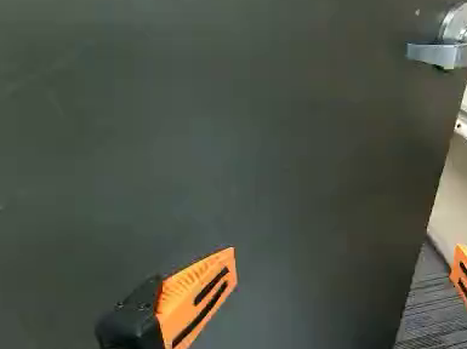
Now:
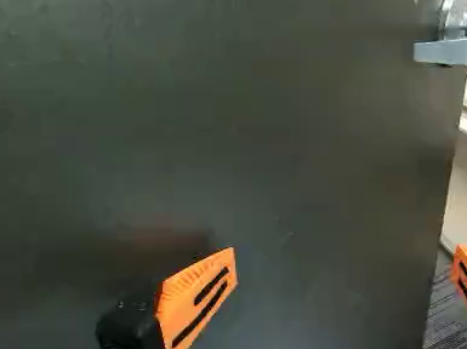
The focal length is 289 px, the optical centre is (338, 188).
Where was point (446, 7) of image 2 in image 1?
[446, 22]
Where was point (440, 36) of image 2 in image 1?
[440, 44]
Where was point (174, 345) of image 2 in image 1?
on the gripper
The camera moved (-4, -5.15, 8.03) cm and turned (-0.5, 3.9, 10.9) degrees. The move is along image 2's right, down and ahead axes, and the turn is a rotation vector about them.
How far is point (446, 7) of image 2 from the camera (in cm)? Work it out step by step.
Same point in image 1: (446, 22)
Lens distortion: small
Without the rotation = (446, 22) rotated by (0.5, -3.9, -10.9) degrees = (392, 6)
Shift in x = 392 − 446 = -54 px
Pixels from centre = 392 − 338 = 54 px
Depth = (focal length × move right − pixels from centre × move ahead) ÷ shift = (289 × (-4) − 54 × 8.03) ÷ (-54) = (-1156 − 433.62) ÷ (-54) = -1589.62 ÷ (-54) = 29.4 cm
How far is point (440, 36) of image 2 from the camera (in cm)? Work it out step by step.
Same point in image 1: (440, 44)
Lens distortion: small
Without the rotation = (440, 44) rotated by (0.5, -3.9, -10.9) degrees = (390, 29)
Shift in x = 390 − 440 = -50 px
Pixels from centre = 390 − 338 = 52 px
Depth = (focal length × move right − pixels from centre × move ahead) ÷ shift = (289 × (-4) − 52 × 8.03) ÷ (-50) = (-1156 − 417.56) ÷ (-50) = -1573.56 ÷ (-50) = 31.5 cm
